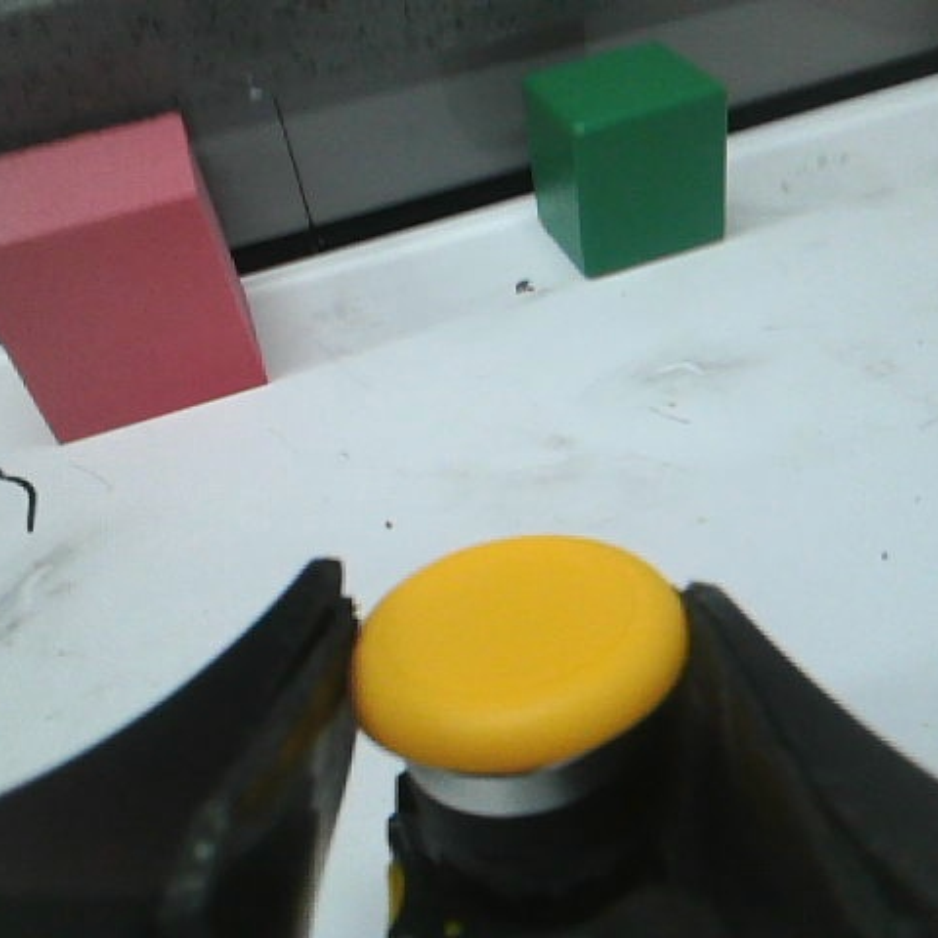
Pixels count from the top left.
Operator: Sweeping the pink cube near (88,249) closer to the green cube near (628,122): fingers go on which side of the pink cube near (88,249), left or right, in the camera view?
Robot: left
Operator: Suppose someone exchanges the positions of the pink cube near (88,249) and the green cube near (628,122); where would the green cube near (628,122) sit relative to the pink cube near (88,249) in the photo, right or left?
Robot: left
